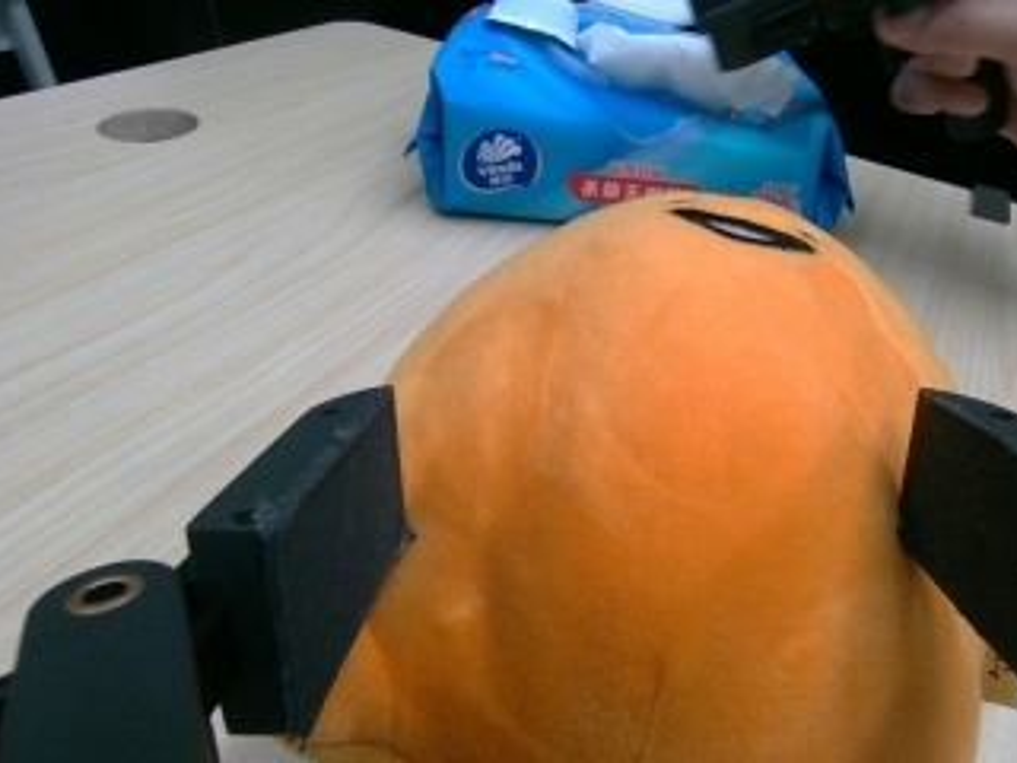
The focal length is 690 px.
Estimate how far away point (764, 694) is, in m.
0.084
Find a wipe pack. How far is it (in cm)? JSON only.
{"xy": [618, 144], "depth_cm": 30.8}
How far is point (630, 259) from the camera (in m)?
0.106
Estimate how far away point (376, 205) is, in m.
0.336
